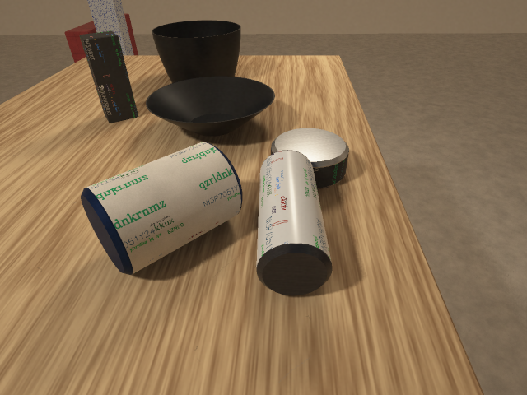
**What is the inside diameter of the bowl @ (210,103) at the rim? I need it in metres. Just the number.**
0.171

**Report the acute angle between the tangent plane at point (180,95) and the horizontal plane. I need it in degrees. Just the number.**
39

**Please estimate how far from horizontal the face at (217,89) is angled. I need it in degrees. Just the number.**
39

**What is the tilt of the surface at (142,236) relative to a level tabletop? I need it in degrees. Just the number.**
72

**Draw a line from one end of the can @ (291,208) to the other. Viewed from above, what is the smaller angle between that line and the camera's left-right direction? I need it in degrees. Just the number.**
89

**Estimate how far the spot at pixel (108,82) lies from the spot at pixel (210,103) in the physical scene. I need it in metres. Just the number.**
0.144

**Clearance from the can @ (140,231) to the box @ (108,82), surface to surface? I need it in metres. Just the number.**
0.239

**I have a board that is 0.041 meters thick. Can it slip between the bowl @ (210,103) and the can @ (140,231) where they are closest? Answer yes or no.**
yes

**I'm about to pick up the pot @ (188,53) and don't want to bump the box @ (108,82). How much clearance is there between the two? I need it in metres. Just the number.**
0.100

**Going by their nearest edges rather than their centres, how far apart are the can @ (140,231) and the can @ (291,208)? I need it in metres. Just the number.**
0.015

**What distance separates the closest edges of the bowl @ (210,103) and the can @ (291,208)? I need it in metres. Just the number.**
0.094

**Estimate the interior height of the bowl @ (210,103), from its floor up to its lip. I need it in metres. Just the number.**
0.040

